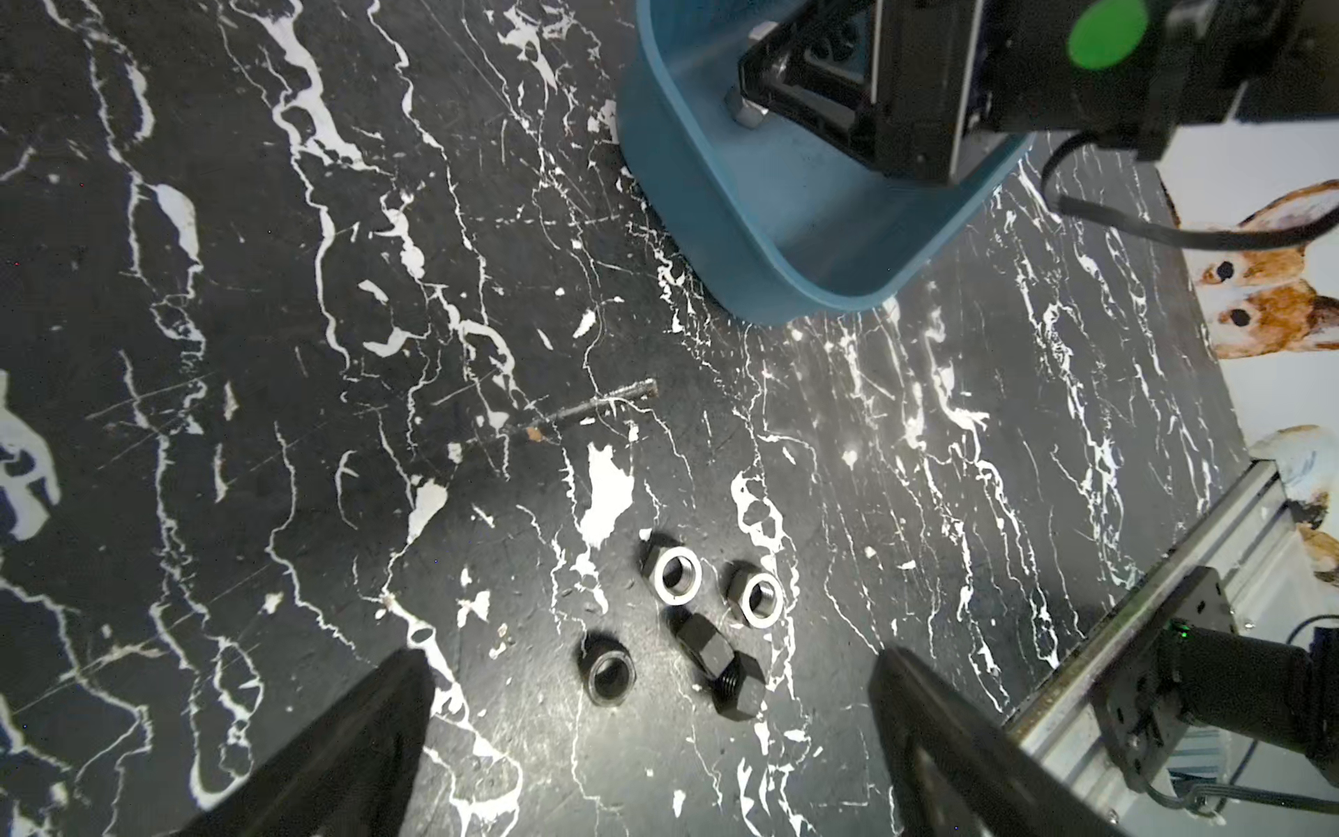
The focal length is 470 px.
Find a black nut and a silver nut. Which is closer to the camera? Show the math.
Black nut: pixel (704, 643), depth ≈ 19.8 cm
Silver nut: pixel (755, 597), depth ≈ 23.3 cm
Depths: 19.8 < 23.3
Closer to the camera: black nut
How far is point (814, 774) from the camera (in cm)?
23.4
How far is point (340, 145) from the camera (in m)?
0.188
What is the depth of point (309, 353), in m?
0.175
